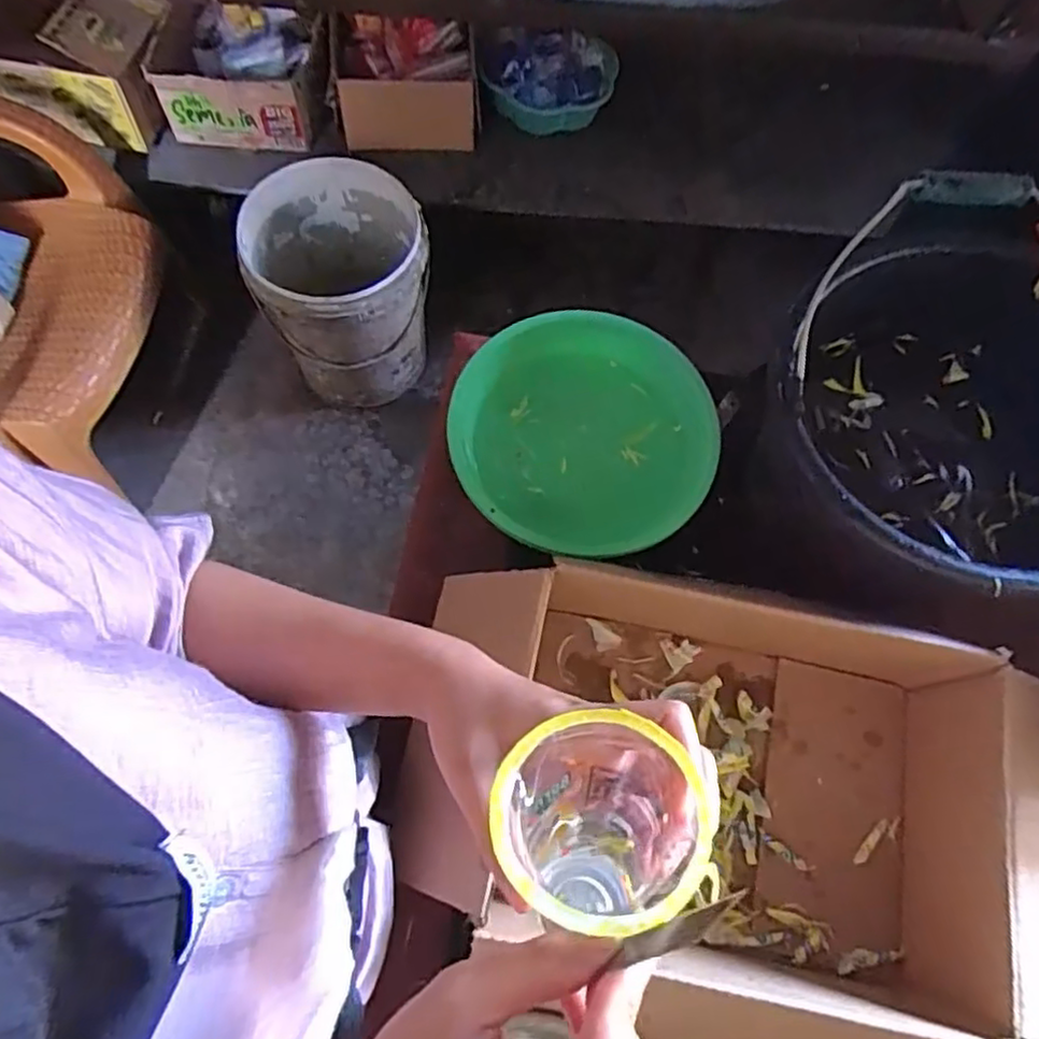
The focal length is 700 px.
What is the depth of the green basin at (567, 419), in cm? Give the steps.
Edges: (446, 435), (721, 435)
Real size ~ 24.5 cm
Size in the image = 721 - 446 = 275 px
Depth = focal length * real size / size in the image = 700 * 24.5 / 275 = 62.4 cm
